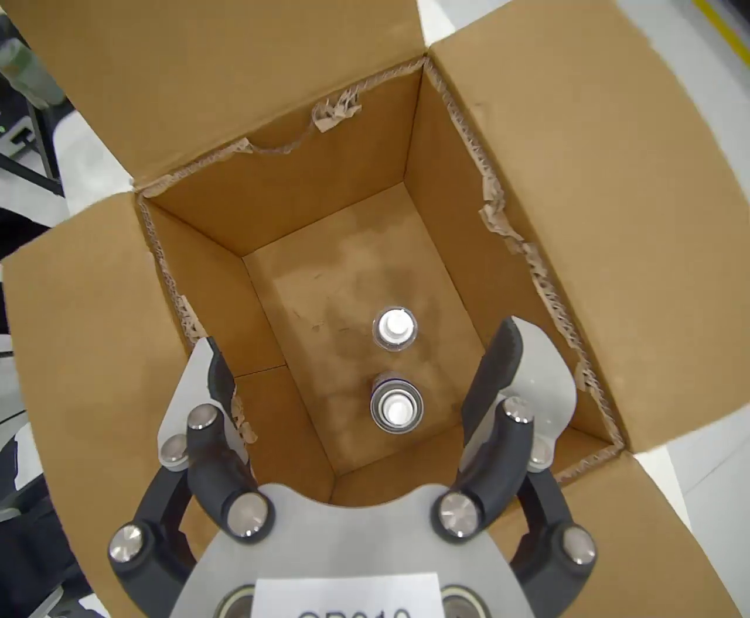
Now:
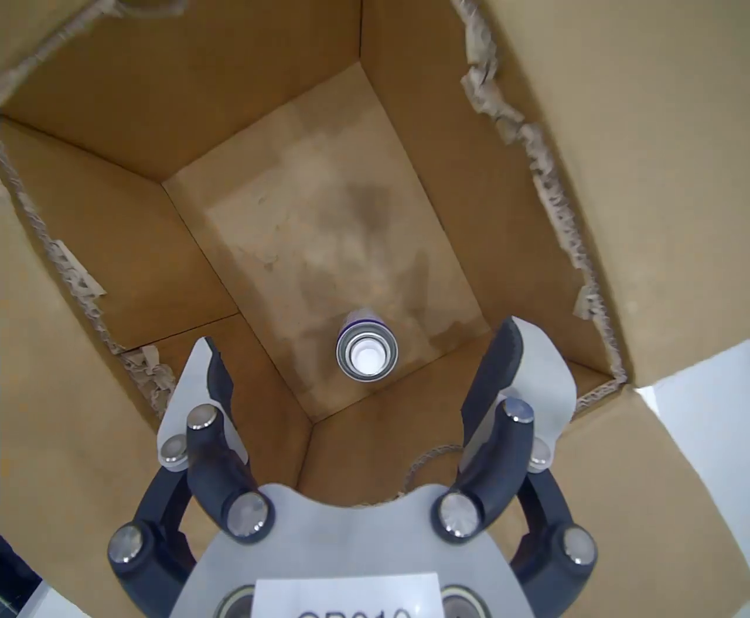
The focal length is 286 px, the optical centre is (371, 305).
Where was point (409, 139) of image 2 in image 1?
[439, 238]
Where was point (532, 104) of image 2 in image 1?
[529, 230]
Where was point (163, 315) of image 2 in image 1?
[238, 360]
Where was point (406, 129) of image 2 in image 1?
[437, 231]
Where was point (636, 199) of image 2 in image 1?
[612, 297]
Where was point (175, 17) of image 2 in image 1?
[287, 155]
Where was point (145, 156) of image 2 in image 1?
[238, 237]
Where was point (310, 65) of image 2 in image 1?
[368, 183]
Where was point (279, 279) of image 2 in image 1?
[323, 340]
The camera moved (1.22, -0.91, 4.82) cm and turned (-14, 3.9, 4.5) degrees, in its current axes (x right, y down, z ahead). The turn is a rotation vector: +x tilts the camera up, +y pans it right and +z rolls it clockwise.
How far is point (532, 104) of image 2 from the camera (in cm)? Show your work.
Match in image 1: (529, 230)
Lens distortion: too large to triangulate
Estimated depth ≈ 12.1 cm
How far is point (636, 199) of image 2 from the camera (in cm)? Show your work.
Match in image 1: (612, 297)
Lens distortion: too large to triangulate
Estimated depth ≈ 12.5 cm
